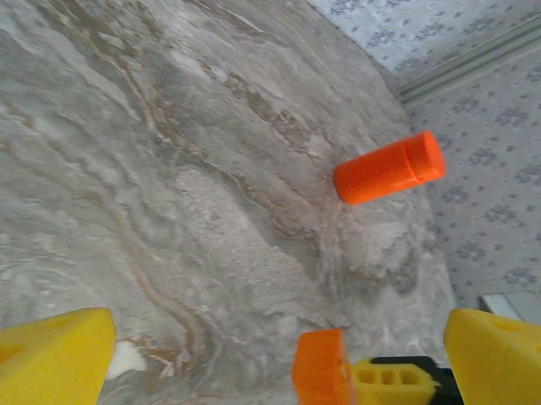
Prompt: The spot at (383, 273) — depth? Roughly is fine. Tell me briefly.
Response: Around 419 mm.

Prompt: Which one is deeper in the image, the spot at (245, 240) or the spot at (72, 281)? Answer in a sentence.
Response: It's the spot at (245, 240).

Prompt: Which of the spot at (512, 72) and the spot at (265, 59) is at the greater distance from the camera? Answer in a sentence.
Response: I'd go with the spot at (512, 72).

